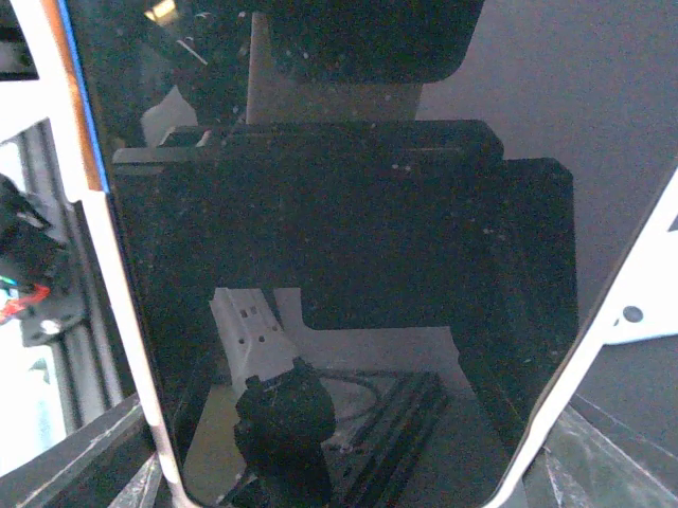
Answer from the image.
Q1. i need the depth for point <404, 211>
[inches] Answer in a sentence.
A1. The distance between the lens and point <404, 211> is 2.5 inches.

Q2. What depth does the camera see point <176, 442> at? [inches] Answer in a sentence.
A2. The distance between the lens and point <176, 442> is 2.7 inches.

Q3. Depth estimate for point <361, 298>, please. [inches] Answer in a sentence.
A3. Measured from the camera, point <361, 298> is 2.8 inches away.

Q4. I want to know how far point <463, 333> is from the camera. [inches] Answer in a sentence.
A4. In camera coordinates, point <463, 333> has a depth of 3.0 inches.

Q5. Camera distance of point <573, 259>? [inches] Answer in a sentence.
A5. From the look of it, point <573, 259> is 2.6 inches from the camera.

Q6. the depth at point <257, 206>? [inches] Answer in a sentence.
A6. The camera sees point <257, 206> at a depth of 2.4 inches.

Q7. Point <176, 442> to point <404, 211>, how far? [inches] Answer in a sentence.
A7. The estimated distance from point <404, 211> to point <176, 442> is 2.1 inches.

